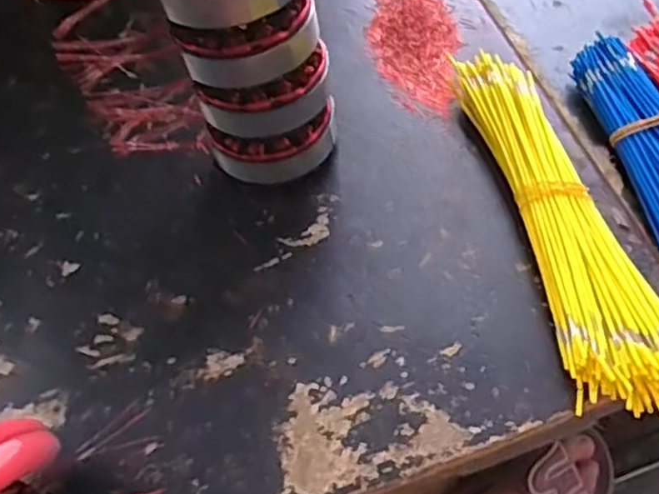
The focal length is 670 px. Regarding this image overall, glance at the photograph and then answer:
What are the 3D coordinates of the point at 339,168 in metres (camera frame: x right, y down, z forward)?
(0.007, -0.055, 0.463)

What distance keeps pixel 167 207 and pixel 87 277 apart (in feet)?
0.222

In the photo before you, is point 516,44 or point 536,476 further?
point 536,476

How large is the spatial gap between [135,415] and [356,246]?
16.1 centimetres

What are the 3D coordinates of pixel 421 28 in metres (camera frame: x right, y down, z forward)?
(0.074, -0.176, 0.523)

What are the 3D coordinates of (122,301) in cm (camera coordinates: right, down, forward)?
(-12.7, 3.2, 42.8)

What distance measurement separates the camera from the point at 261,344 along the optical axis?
1.318 feet

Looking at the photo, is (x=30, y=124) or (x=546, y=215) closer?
(x=546, y=215)

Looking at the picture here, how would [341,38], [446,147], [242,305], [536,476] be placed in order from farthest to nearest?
[536,476] → [341,38] → [446,147] → [242,305]

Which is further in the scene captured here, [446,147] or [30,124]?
[30,124]

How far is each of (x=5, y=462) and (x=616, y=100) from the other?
0.411 m

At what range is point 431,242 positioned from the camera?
16.69 inches

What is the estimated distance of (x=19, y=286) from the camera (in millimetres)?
447

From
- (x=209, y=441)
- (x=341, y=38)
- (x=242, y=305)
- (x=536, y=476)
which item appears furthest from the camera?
(x=536, y=476)

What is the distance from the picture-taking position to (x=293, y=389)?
15.12 inches

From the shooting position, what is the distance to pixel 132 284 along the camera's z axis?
17.10 inches

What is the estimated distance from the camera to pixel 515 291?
400 millimetres

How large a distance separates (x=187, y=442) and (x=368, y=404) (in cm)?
9.9

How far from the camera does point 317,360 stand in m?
0.393

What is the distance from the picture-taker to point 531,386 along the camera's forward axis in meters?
0.366

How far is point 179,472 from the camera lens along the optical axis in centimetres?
36.7

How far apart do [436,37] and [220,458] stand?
347 mm

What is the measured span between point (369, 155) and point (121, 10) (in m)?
0.281
